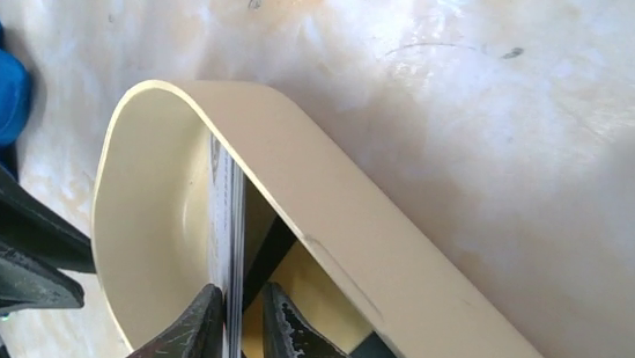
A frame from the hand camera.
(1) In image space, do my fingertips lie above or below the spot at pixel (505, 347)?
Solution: Above.
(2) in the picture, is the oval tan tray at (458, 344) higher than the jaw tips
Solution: No.
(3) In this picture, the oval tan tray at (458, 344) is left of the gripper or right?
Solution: Right.
